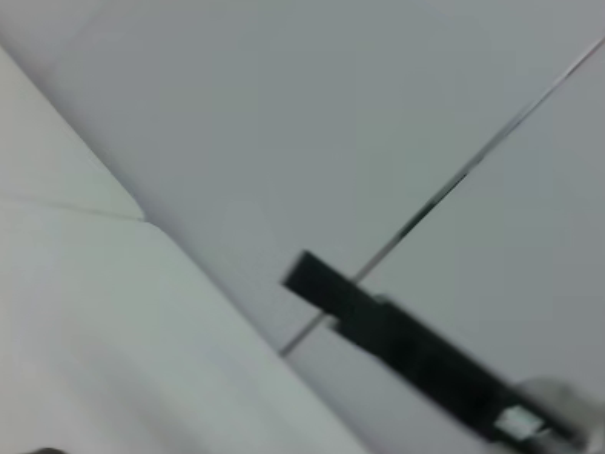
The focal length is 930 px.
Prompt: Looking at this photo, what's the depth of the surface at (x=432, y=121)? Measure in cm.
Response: approximately 81.6 cm

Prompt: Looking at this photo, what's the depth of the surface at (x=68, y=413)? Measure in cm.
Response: approximately 48.2 cm

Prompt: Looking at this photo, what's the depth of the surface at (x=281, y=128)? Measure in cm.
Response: approximately 85.3 cm

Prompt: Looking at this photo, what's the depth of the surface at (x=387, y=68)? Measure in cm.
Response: approximately 82.8 cm

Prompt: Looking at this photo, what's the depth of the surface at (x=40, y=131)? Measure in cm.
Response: approximately 82.6 cm

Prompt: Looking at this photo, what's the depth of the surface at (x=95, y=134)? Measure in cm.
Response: approximately 90.8 cm

